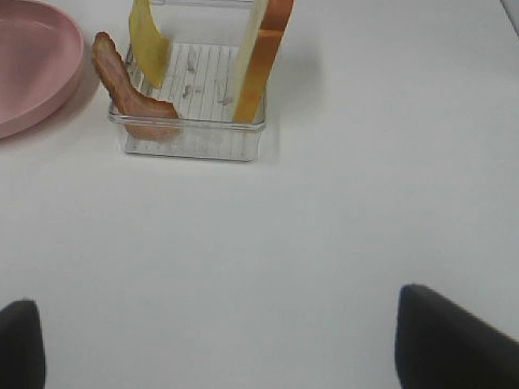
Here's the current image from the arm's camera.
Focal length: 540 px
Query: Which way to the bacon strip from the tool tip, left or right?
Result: Left.
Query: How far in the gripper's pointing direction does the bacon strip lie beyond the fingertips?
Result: ~14 inches.
